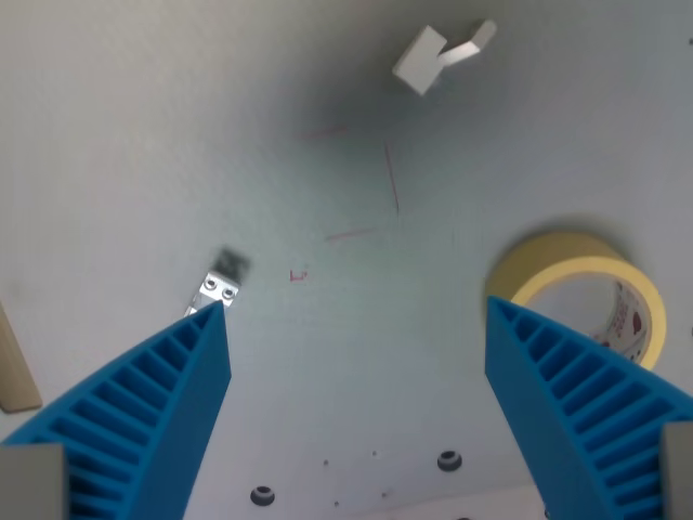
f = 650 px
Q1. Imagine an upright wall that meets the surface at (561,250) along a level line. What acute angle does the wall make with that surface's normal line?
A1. 88 degrees

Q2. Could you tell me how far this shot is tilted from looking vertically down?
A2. 21 degrees

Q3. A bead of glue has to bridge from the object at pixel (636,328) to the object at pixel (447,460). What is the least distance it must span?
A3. 126 millimetres

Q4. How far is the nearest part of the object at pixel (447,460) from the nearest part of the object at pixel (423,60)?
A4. 259 millimetres

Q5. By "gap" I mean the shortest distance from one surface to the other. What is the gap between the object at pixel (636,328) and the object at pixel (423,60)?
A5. 115 millimetres

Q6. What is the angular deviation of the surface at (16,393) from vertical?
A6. 75 degrees

